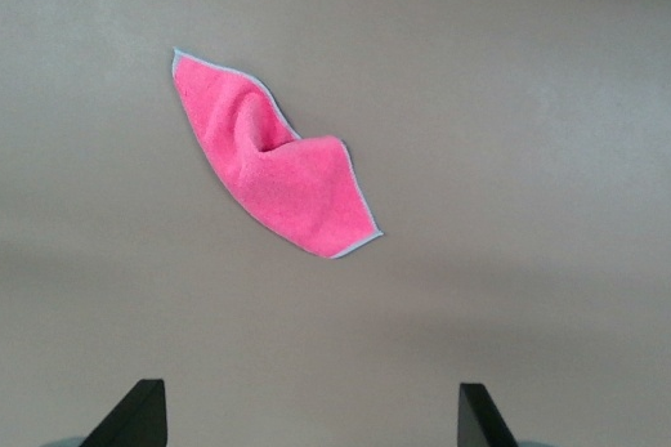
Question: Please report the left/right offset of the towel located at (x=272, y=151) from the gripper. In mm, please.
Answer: left 68

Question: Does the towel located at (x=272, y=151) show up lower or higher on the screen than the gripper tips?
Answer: higher

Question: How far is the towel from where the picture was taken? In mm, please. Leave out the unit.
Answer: 535

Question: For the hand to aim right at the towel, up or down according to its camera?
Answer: up

